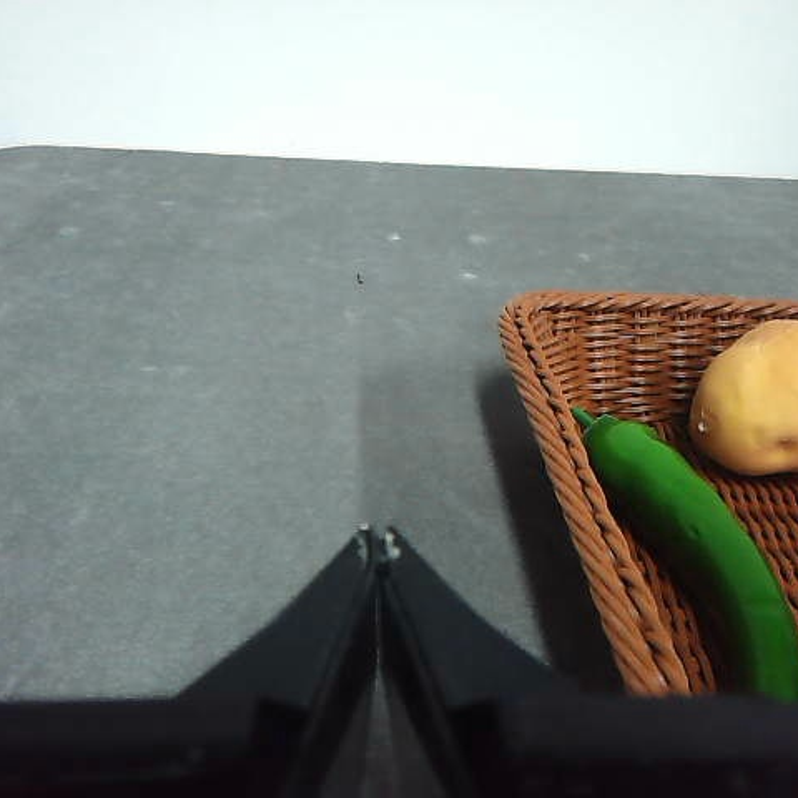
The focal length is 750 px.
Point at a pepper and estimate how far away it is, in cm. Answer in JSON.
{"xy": [682, 519], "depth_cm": 26.2}
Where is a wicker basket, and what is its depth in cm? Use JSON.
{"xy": [625, 356], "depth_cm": 36.2}
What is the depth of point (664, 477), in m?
0.275
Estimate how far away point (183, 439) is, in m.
0.346
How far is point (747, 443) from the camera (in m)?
0.301
